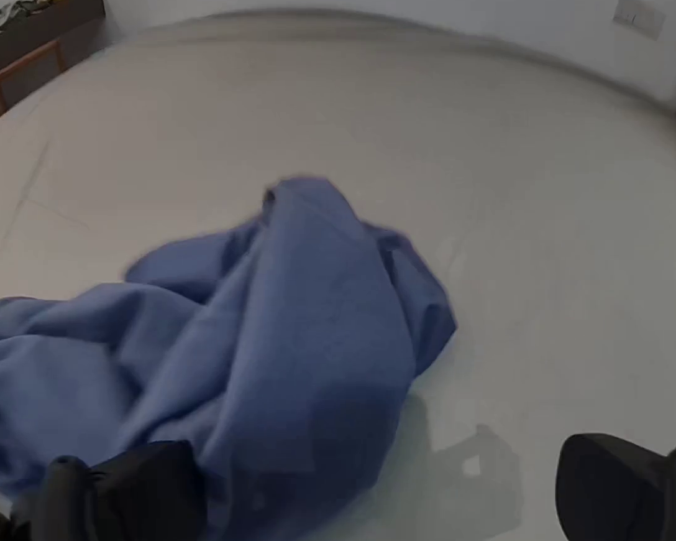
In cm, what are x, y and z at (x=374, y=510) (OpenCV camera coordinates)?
(1.8, 13.5, 17.0)

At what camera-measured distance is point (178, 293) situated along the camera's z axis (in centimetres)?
24.8

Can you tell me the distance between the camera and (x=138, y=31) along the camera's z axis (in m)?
1.143

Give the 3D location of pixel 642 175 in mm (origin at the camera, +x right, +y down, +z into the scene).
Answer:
(485, -161, 415)

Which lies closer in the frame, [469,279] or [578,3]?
[469,279]

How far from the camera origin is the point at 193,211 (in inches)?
13.14

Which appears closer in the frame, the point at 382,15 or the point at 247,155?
the point at 247,155

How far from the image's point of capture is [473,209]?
0.336m

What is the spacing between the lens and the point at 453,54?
27.74 inches

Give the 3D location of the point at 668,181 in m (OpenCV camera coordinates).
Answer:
(0.560, -0.160, 0.413)

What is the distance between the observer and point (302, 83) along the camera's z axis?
0.548 metres

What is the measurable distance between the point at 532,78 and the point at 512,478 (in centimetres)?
81.5

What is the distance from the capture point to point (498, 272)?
0.924ft

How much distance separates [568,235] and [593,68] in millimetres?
1004

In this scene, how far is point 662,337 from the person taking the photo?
0.759 feet

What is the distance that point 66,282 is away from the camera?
0.278 m

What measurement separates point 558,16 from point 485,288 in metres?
1.086

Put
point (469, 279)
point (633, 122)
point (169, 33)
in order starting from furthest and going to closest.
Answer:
point (169, 33)
point (633, 122)
point (469, 279)

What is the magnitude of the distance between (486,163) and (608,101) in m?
0.609

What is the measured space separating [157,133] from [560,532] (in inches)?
24.17

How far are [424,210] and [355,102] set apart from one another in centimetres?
25.9

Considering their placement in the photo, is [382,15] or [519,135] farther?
[382,15]

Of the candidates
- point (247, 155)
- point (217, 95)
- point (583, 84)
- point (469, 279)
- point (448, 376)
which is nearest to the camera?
point (448, 376)
